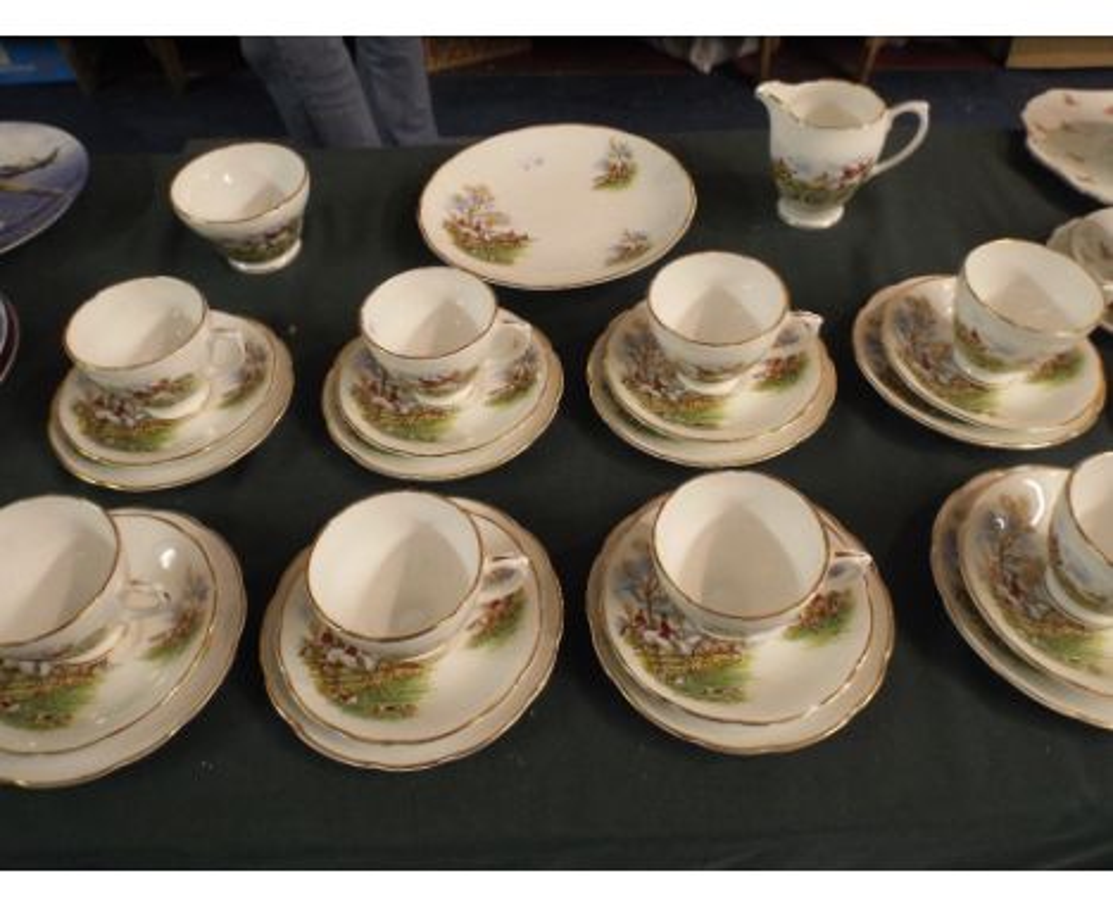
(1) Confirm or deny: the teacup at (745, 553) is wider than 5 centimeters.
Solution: Yep
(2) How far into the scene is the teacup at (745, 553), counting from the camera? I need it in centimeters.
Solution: 63.9 centimeters
